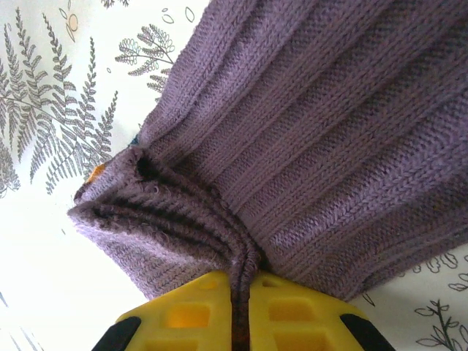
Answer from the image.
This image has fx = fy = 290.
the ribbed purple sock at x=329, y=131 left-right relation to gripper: Right
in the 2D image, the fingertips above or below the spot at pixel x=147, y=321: Above
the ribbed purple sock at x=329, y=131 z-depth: 6.7 cm
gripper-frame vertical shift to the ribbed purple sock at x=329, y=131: 5.3 cm up
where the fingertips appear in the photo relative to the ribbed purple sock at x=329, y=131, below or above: Below
